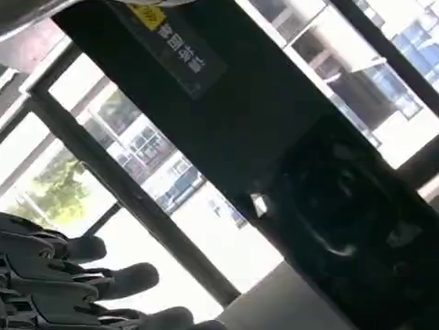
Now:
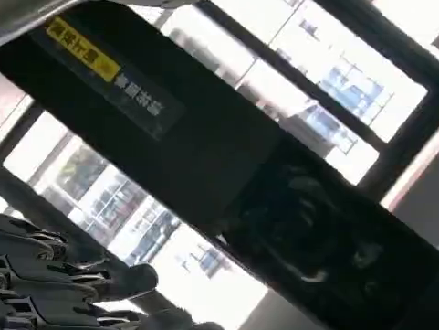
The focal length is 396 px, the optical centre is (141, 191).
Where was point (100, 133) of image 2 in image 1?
[138, 87]
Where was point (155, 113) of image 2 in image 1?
[196, 70]
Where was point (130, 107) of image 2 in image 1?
[170, 61]
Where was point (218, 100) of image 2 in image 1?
[261, 62]
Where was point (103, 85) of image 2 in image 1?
[145, 33]
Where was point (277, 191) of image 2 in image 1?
[312, 167]
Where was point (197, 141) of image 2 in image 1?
[236, 105]
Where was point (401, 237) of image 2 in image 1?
[436, 232]
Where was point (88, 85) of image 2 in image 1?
[130, 33]
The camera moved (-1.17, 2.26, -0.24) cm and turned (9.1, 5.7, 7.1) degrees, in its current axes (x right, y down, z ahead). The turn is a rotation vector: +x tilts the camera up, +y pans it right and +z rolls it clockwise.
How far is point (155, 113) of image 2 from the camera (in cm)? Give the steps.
In image 1: (196, 70)
Lens distortion: small
Corrected for the turn = (196, 70) rotated by (-9.1, -5.7, -7.1) degrees = (144, 133)
Disparity in y = 133 - 113 = 20 px
Pixels from centre = 133 - 191 = -58 px
Depth = (focal length * move down - pixels from centre * move ahead) / disparity = (396 * 2.26 - (-58) * (-0.24)) / 20 = (894.96 - 13.92) / 20 = 881.04 / 20 = 44.1 cm
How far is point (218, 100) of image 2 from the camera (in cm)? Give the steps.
In image 1: (261, 62)
Lens distortion: small
Corrected for the turn = (261, 62) rotated by (-9.1, -5.7, -7.1) degrees = (203, 120)
Disparity in y = 120 - 100 = 20 px
Pixels from centre = 120 - 191 = -71 px
Depth = (focal length * move down - pixels from centre * move ahead) / disparity = (396 * 2.26 - (-71) * (-0.24)) / 20 = (894.96 - 17.04) / 20 = 877.92 / 20 = 43.9 cm
